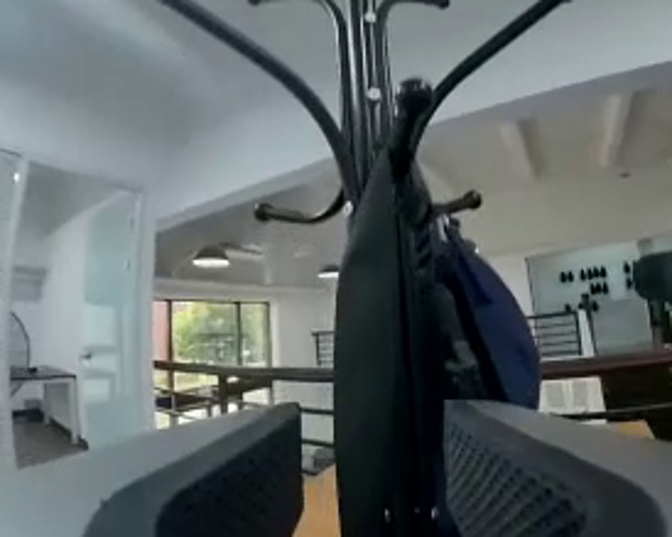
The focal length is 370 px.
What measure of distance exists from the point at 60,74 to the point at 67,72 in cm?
6.2

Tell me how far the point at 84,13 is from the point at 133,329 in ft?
7.414

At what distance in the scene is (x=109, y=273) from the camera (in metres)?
2.777

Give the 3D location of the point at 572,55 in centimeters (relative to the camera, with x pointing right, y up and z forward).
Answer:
(103.1, 92.7, 125.7)

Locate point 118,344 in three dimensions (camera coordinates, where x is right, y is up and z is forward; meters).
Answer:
(-1.653, -0.602, 2.667)

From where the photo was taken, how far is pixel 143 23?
222.6 cm

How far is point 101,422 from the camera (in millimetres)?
2806

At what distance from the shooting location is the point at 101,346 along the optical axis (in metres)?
2.816

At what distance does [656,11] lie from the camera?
1.030m

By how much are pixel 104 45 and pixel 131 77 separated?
35.3cm

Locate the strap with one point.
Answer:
(383, 334)

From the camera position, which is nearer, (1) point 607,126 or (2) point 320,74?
(2) point 320,74

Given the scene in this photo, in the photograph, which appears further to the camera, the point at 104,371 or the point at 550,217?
the point at 550,217

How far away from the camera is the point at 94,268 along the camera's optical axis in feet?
9.591

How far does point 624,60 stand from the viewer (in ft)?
3.683

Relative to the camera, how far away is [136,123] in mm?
2717

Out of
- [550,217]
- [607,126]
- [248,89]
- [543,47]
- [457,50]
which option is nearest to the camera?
[543,47]

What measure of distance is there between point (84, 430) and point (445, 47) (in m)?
4.102
